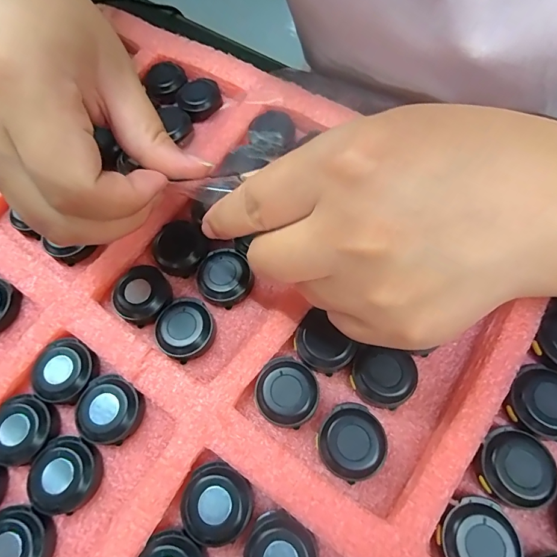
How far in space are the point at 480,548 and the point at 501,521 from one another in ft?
0.045

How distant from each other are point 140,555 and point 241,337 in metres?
0.100

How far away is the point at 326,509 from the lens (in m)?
0.157

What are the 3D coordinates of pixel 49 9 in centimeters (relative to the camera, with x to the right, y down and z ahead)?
(-7.9, -9.3, 13.4)

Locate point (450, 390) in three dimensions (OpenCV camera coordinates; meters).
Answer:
(0.081, 0.052, 0.181)

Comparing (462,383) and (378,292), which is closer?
(378,292)

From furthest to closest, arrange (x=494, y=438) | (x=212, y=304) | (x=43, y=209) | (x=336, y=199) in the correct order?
(x=212, y=304) > (x=494, y=438) > (x=43, y=209) > (x=336, y=199)

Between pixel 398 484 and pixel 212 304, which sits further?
pixel 212 304

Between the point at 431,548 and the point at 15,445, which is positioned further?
the point at 15,445

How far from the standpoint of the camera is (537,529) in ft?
0.513

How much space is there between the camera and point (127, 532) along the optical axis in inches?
6.26

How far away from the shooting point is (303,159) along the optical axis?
0.122 m

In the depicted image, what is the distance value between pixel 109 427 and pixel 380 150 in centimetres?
16.3

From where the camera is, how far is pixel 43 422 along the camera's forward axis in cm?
18.1

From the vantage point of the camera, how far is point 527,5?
6.42 inches

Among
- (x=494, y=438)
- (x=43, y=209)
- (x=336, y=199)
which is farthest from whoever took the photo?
(x=494, y=438)

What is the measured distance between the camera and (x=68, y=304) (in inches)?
7.98

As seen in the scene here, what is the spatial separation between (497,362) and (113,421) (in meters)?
0.177

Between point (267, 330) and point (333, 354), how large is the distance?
0.113 ft

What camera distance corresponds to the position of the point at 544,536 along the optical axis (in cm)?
15.5

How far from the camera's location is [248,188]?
0.138 meters

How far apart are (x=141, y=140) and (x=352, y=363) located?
13.6 cm

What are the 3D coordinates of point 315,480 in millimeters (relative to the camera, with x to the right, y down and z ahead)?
(15, 85, 162)
